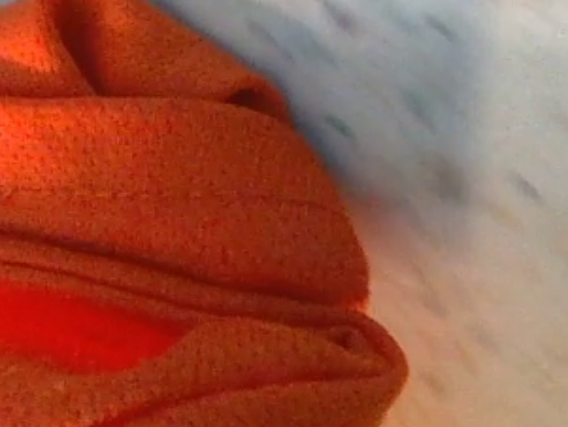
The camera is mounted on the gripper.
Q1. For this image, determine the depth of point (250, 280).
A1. 8 centimeters

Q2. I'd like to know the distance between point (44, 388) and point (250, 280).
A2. 2 centimeters

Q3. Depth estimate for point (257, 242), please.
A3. 8 centimeters

